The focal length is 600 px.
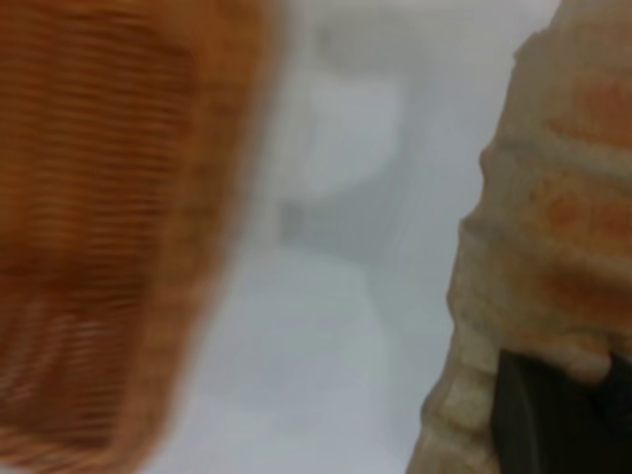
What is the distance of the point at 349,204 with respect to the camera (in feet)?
0.924

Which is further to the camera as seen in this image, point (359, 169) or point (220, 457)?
point (220, 457)

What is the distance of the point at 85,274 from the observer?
27.8cm

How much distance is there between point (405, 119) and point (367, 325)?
101mm

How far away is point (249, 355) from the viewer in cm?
30.0

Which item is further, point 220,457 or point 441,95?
point 220,457

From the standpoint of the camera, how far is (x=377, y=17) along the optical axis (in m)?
0.261

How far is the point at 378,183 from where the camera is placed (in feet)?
0.916

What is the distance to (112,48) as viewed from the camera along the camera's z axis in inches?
10.03

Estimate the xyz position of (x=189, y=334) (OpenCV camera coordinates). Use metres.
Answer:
(-0.060, 0.045, 0.296)

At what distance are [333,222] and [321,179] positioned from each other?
2.1 centimetres

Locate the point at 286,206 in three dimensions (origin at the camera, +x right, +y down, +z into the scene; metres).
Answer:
(-0.011, -0.017, 0.282)

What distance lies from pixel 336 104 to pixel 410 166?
0.146 ft

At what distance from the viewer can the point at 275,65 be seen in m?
0.266

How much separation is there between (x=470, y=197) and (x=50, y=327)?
204mm

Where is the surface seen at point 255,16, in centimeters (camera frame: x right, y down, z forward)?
(-2.4, -9.7, 26.0)

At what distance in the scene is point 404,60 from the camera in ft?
0.871

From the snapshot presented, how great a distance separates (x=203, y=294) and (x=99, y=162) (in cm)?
7.8

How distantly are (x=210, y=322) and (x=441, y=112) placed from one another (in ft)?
0.486

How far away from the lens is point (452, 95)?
0.884 ft
